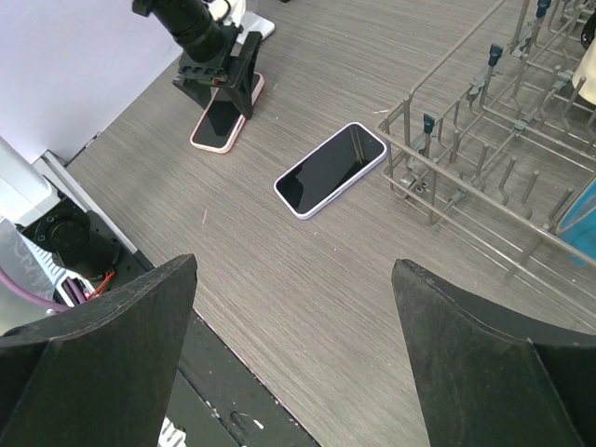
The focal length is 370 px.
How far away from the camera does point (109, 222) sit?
0.571m

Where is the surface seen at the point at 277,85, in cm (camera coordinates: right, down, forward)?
(-3.6, -22.5, 59.4)

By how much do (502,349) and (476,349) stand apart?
0.011 m

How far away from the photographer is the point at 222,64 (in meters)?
0.490

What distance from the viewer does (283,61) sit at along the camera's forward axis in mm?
611

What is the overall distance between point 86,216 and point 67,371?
451 millimetres

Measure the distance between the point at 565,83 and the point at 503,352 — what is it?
1.561 feet

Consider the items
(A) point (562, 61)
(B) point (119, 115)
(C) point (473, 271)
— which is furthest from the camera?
(B) point (119, 115)

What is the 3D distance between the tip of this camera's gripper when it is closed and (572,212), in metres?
0.271

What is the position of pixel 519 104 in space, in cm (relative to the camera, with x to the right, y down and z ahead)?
(27.4, -14.7, 44.9)

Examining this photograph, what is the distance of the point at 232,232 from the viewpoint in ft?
1.639

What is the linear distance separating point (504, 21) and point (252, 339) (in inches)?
22.04

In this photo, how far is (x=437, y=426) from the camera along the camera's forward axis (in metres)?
0.102

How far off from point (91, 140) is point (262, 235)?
1.481 feet

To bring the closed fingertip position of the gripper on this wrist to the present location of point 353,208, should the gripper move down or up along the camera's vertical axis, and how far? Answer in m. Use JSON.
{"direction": "up", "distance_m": 0.037}

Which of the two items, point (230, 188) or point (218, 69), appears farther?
point (230, 188)

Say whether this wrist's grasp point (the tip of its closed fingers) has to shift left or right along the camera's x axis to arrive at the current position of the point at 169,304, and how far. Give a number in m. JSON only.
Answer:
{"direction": "left", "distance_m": 0.040}

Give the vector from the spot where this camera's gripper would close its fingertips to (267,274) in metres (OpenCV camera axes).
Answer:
(-0.037, 0.046, 0.310)

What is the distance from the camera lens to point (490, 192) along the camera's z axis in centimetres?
42.3

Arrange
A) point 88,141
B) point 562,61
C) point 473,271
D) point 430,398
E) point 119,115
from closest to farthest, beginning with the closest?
point 430,398 < point 473,271 < point 562,61 < point 119,115 < point 88,141

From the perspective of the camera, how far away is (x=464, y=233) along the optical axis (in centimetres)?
41.3

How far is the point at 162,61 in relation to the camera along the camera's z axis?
27.99 inches

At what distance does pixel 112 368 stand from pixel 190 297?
60 mm

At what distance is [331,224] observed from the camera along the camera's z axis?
0.463m

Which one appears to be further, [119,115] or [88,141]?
[88,141]

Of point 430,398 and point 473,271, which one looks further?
point 473,271

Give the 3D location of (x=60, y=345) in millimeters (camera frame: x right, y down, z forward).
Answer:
(-44, 22, 66)
